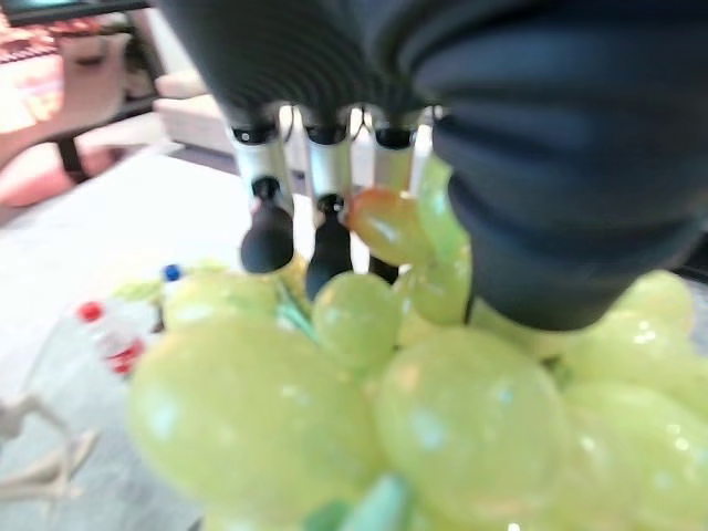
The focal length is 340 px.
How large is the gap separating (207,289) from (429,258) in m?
0.083

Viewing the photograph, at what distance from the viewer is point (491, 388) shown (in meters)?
0.053

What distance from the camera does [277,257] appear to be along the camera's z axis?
11.4 cm

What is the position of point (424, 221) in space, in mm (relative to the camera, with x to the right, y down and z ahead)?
(21, -22, 119)

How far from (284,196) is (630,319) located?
10.9 cm

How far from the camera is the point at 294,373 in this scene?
6.6 cm

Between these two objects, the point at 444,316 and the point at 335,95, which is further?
the point at 444,316

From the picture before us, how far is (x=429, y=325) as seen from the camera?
0.380ft

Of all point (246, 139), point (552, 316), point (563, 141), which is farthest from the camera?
point (246, 139)

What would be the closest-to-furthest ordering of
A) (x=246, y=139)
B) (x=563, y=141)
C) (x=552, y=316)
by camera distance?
(x=563, y=141)
(x=552, y=316)
(x=246, y=139)

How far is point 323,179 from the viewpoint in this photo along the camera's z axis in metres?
0.127

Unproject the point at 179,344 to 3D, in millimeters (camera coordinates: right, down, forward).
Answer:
(-36, 12, 67)

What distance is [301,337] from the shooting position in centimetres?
7.3

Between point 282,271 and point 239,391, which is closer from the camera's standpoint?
point 239,391

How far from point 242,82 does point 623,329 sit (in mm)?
99

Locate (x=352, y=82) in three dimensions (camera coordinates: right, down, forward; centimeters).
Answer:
(-0.2, -4.1, 7.1)

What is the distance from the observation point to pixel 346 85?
0.072 meters

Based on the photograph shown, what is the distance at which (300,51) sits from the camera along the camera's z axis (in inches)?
2.45

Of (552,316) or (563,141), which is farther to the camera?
(552,316)

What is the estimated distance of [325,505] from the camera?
0.058m

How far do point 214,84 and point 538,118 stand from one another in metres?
0.068

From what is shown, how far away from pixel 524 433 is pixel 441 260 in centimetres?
7.3

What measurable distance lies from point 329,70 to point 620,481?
88 mm
